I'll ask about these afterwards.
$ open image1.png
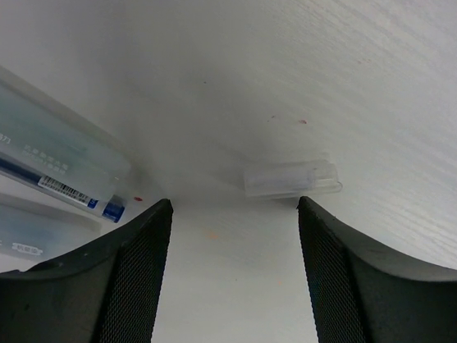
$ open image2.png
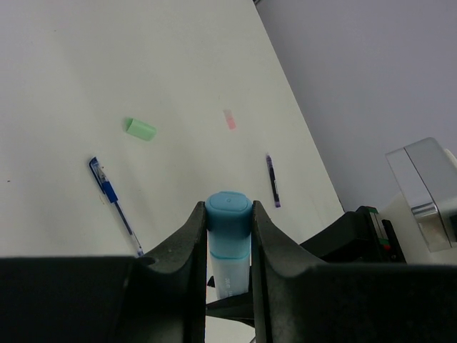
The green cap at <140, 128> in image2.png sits 42cm from the camera.
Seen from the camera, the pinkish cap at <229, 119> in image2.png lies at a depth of 58cm.
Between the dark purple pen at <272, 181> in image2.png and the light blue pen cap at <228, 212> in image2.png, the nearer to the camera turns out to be the light blue pen cap.
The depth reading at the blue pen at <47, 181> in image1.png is 14cm.
